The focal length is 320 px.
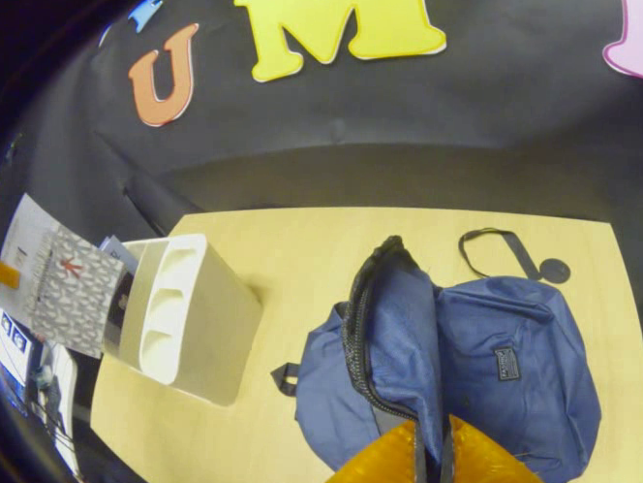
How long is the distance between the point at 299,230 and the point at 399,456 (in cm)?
64.3

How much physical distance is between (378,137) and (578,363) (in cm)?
49.7

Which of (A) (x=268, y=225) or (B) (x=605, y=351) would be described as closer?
(B) (x=605, y=351)

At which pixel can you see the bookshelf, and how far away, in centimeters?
(192, 319), 40.4 centimeters

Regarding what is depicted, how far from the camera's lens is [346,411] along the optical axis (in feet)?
1.13

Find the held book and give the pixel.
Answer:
[75, 305]

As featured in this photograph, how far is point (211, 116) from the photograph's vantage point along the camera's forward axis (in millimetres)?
630

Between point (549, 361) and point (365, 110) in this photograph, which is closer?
point (549, 361)

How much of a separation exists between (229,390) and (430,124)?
0.57 m

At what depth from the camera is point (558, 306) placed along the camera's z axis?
330 millimetres

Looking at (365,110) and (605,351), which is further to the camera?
(365,110)

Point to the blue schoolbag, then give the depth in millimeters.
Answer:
(509,368), 306 millimeters

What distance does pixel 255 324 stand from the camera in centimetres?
55.0

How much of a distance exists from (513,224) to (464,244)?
0.390ft

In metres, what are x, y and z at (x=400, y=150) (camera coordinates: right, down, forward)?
(0.123, -0.182, 0.526)

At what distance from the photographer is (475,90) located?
0.38 m

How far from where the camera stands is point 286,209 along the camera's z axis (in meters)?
0.80

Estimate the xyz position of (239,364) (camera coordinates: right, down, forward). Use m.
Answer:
(-0.152, 0.218, 0.494)

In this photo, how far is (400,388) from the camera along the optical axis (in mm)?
120

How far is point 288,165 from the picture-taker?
2.175 ft
